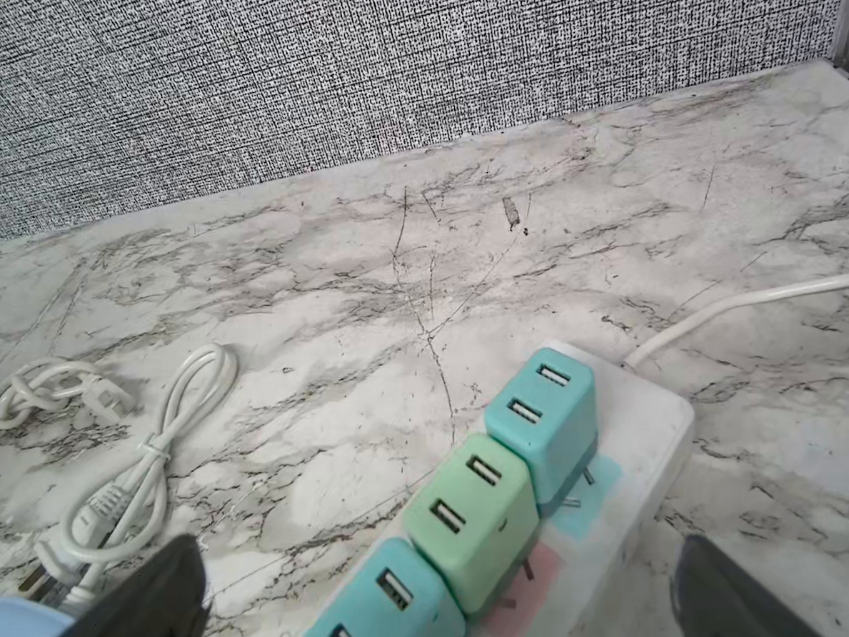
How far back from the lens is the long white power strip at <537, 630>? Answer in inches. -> 6 in
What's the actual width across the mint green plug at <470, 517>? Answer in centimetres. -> 4 cm
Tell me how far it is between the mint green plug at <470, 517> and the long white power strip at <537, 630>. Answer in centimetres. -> 5 cm
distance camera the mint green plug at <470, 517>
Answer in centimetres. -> 15 cm
